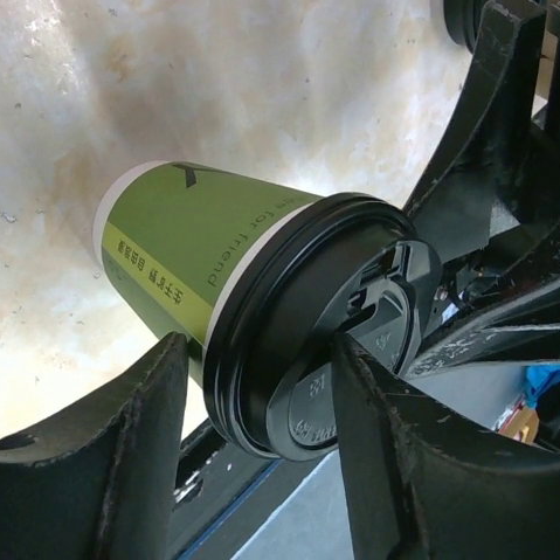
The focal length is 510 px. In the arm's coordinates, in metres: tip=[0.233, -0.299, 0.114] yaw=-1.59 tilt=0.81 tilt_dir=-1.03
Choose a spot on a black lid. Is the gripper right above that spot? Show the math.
Black lid: pixel (341, 276)
Where the gripper would land: (258, 345)
Error right in the picture ≈ 0.013 m
Error up in the picture ≈ 0.025 m
Picture right, in the arm's axes = (cos(yaw), sin(yaw)) = (cos(-1.59), sin(-1.59)) = (-0.019, -1.000)
Picture up, in the arm's axes = (-sin(yaw), cos(yaw)) = (1.000, -0.019)
Move = error right × picture right + error up × picture up = 0.013 × (-0.019, -1.000) + 0.025 × (1.000, -0.019) = (0.025, -0.013) m
New position = tip + move = (0.233, -0.299) + (0.025, -0.013) = (0.258, -0.312) m
Distance to move = √(0.025² + (-0.013)²) = 0.028 m
Lined up (within 0.02 m)? 0.028 ≥ 0.02, so no
